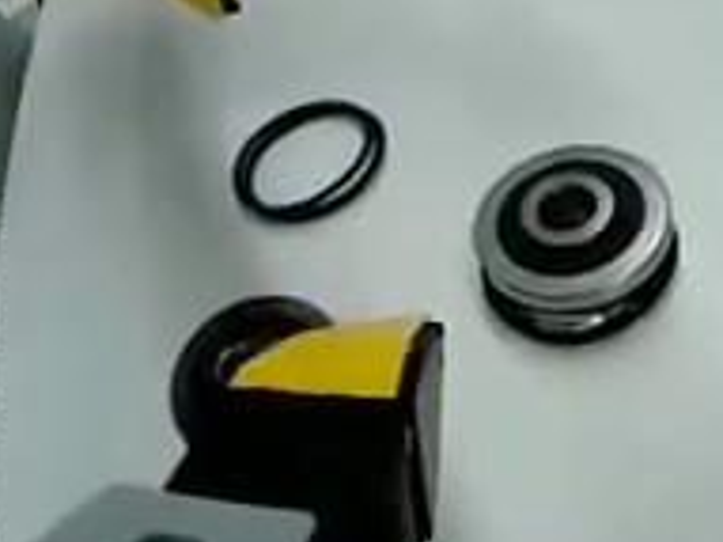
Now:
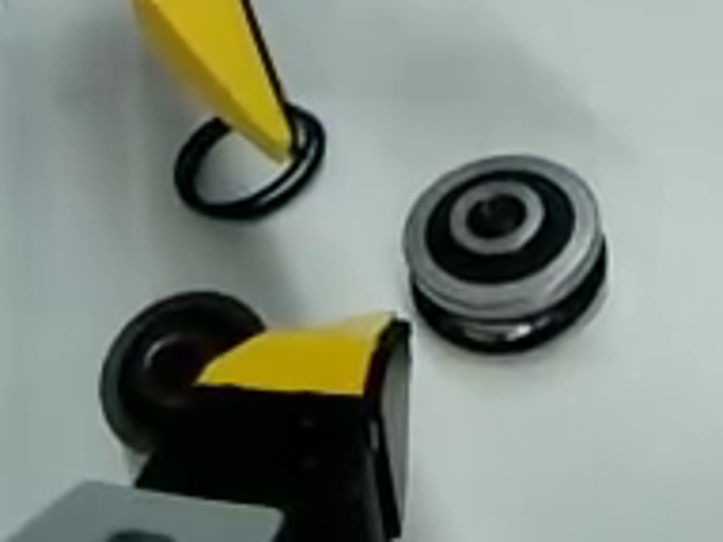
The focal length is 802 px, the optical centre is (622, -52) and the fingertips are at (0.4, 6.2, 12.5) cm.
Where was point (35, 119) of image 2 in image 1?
[89, 120]
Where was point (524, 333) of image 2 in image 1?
[596, 324]
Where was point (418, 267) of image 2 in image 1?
[489, 260]
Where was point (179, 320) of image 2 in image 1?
[249, 325]
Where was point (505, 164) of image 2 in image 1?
[573, 155]
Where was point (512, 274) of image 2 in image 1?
[585, 265]
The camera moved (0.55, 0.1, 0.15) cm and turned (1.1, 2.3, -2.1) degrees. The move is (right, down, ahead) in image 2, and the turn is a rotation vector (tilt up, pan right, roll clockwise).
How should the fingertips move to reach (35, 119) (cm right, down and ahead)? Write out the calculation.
In image 1: (89, 120)
Lens distortion: too large to triangulate
Depth ≈ 22.1 cm
Right of the camera ≈ -20.6 cm
Down from the camera ≈ 6.0 cm
From the fingertips = (right, down, depth) − fingertips = (-20.6, 6.0, 22.1) − (0.4, 6.2, 12.5) = (-21.0, -0.2, 9.6) cm
Between the fingers? no
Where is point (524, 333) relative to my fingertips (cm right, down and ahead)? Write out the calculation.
In image 1: (596, 324)
Lens distortion: too large to triangulate
Depth ≈ 14.6 cm
Right of the camera ≈ -2.0 cm
Down from the camera ≈ 7.7 cm
From the fingertips = (right, down, depth) − fingertips = (-2.0, 7.7, 14.6) − (0.4, 6.2, 12.5) = (-2.4, 1.5, 2.1) cm
Between the fingers? no
